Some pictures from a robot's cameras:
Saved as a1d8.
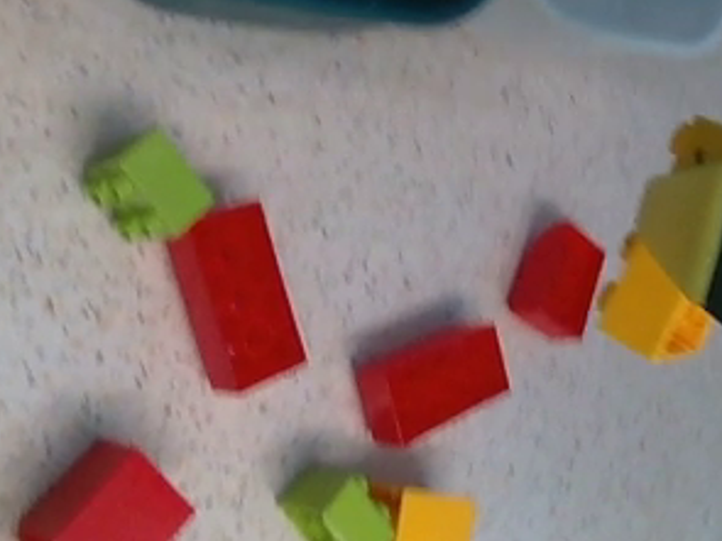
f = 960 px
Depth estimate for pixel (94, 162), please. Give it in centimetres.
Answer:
about 32.9 cm
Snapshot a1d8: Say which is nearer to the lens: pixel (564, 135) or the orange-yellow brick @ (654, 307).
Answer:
the orange-yellow brick @ (654, 307)
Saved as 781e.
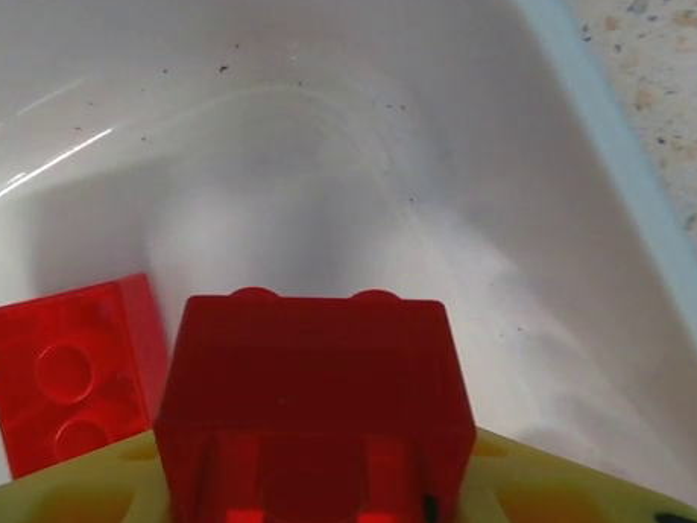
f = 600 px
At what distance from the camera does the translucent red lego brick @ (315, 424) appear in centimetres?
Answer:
about 6.0 cm
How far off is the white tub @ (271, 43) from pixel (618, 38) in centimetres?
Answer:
about 8.0 cm
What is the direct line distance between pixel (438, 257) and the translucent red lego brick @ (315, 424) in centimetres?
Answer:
about 8.3 cm
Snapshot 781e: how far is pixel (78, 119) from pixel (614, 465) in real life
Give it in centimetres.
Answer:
about 14.6 cm
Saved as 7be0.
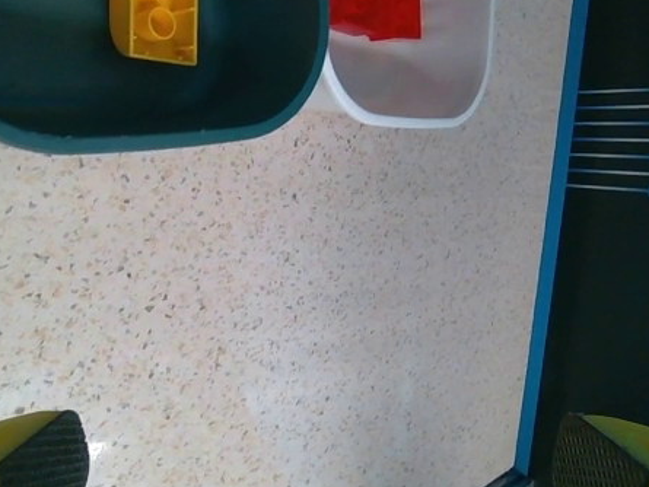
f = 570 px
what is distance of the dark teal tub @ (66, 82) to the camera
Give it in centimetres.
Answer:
about 22.8 cm
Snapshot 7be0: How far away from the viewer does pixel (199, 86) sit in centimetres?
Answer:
about 26.0 cm
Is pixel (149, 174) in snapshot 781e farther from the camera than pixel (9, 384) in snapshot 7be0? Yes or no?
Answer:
no
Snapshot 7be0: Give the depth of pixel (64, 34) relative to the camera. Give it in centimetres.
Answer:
about 22.6 cm
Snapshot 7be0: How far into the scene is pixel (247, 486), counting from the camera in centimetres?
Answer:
about 34.5 cm
